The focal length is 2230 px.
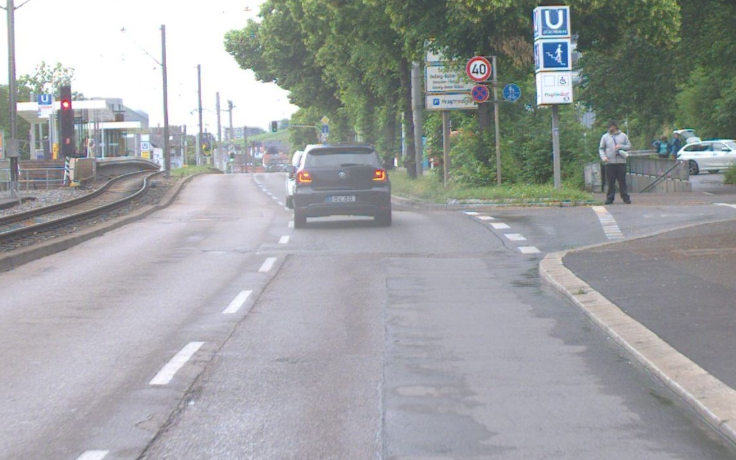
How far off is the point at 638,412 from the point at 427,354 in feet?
12.8

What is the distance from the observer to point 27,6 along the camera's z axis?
2478 inches

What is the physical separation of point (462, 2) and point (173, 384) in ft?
136

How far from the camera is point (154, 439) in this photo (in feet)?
39.4

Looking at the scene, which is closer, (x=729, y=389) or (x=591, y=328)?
(x=729, y=389)

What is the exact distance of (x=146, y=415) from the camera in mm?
13126

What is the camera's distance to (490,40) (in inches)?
2188

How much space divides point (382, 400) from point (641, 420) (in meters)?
1.85

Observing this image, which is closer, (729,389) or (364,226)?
(729,389)

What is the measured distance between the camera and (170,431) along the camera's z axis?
1216 cm

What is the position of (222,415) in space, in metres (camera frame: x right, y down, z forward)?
(-0.85, 1.07, 13.07)

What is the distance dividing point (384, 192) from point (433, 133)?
4011 cm

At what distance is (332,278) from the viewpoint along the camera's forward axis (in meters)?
25.5

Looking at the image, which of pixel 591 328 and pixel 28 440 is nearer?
pixel 28 440

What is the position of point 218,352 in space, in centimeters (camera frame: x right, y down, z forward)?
(-111, 91, 1669)

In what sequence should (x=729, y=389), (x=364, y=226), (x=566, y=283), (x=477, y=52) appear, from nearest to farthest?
1. (x=729, y=389)
2. (x=566, y=283)
3. (x=364, y=226)
4. (x=477, y=52)

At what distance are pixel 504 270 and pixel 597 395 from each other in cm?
1294

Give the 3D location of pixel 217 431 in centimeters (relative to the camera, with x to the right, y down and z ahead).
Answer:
(-82, 109, 1219)

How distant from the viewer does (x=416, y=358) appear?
53.5 feet

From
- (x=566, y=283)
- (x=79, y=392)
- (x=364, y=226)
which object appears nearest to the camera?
(x=79, y=392)

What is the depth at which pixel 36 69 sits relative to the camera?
6306 cm

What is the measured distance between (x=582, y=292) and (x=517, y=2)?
2996 centimetres

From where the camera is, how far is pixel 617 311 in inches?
757
